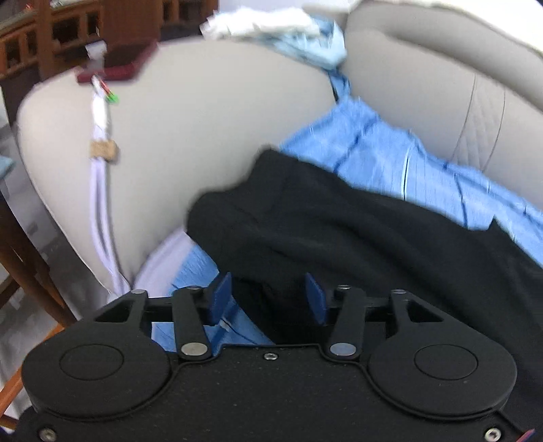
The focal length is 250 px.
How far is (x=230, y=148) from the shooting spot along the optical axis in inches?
10.55

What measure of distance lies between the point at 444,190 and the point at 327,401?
393 millimetres

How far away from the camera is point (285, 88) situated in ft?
1.19

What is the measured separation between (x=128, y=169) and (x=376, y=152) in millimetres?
366

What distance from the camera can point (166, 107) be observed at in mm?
220

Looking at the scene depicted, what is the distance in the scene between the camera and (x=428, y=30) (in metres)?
0.36

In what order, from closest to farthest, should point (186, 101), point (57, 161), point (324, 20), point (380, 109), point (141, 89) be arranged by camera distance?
point (57, 161) < point (141, 89) < point (186, 101) < point (380, 109) < point (324, 20)

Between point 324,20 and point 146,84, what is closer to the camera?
point 146,84

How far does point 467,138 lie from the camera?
38.2 cm

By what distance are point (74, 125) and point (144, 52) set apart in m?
0.16

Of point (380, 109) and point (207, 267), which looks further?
point (380, 109)

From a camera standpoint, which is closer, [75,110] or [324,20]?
[75,110]

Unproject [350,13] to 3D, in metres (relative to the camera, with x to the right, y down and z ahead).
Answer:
(0.212, -0.533, 0.487)

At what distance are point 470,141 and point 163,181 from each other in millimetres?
547

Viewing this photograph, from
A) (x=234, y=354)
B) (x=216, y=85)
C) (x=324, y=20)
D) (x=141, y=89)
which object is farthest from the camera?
(x=324, y=20)

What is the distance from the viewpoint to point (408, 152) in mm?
419

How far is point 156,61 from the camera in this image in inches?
9.68

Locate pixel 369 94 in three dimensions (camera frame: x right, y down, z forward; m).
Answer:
(0.216, -0.264, 0.479)

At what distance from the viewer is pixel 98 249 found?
0.16 m

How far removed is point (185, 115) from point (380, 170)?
26.8cm

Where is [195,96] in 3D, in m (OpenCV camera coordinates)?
(-0.084, -0.131, 0.251)

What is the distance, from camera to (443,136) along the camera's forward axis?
16.27 inches

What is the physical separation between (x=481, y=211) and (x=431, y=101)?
257 mm
